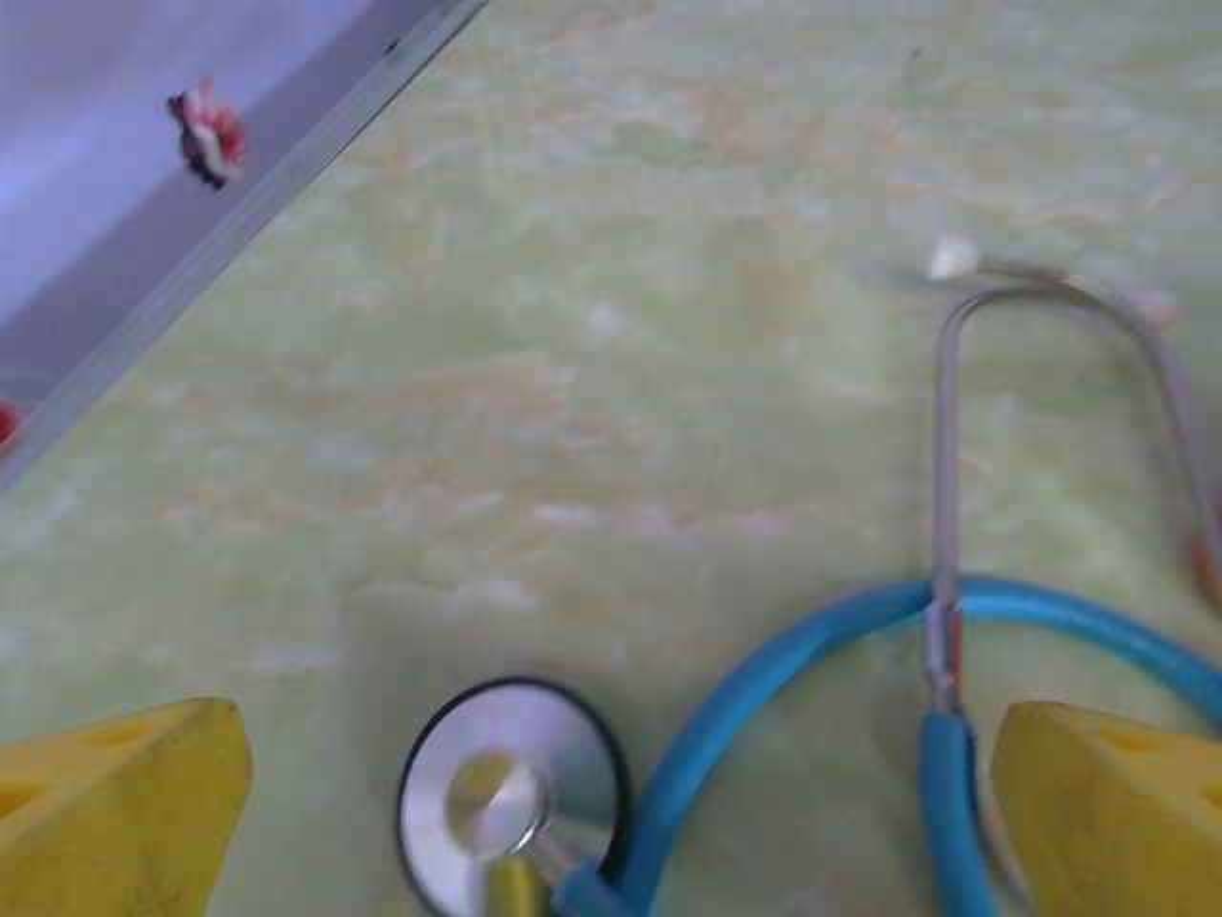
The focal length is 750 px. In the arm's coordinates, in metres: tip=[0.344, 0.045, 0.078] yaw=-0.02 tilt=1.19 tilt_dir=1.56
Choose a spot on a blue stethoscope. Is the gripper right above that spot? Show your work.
Blue stethoscope: at (512, 799)
Where the gripper would land: (627, 802)
Offset right in the picture ~ -0.020 m
Offset up in the picture ~ 0.000 m
Picture right, in the arm's axes = (cos(yaw), sin(yaw)) = (cos(-0.02), sin(-0.02)) = (1.000, -0.020)
Picture up, in the arm's axes = (-sin(yaw), cos(yaw)) = (0.020, 1.000)
Move = offset right * picture right + offset up * picture up = -0.020 * (1.000, -0.020) + 0.000 * (0.020, 1.000) = (-0.020, 0.000) m
Target = tip + move = (0.344, 0.045) + (-0.020, 0.000) = (0.324, 0.045) m
Distance to move = sqrt((-0.020)**2 + 0.000**2) = 0.02000 m
Lined up (within 0.02 m)? 0.02000 >= 0.02, so no
